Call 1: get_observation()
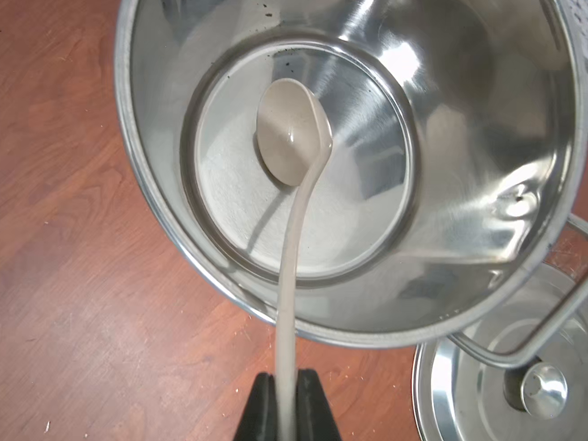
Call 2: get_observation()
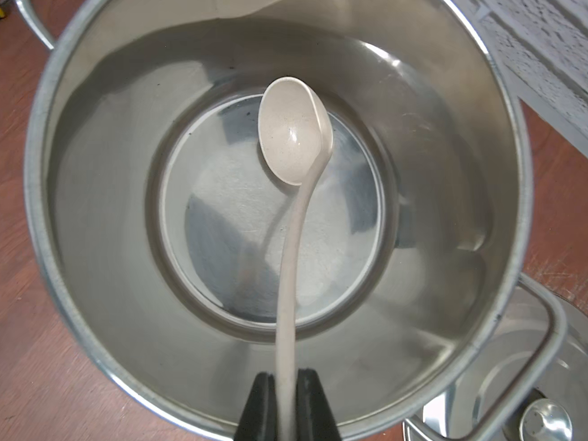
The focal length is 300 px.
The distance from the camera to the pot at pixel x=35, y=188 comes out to 13.8 cm.
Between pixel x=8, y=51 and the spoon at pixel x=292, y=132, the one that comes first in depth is the spoon at pixel x=292, y=132.
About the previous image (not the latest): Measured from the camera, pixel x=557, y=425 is 34.1 cm away.
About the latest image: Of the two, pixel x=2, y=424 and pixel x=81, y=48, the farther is pixel x=2, y=424.
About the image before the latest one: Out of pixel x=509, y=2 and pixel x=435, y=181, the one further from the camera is pixel x=435, y=181.
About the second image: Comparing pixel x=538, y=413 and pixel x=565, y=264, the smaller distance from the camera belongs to pixel x=538, y=413.
